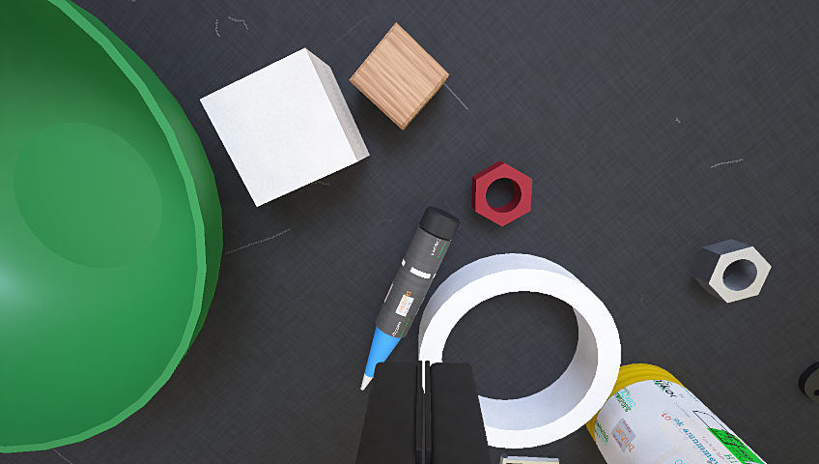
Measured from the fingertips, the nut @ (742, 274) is 0.184 m away.
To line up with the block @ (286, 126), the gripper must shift left.
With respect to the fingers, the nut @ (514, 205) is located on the right.
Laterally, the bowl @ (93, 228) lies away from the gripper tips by 0.166 m to the left.
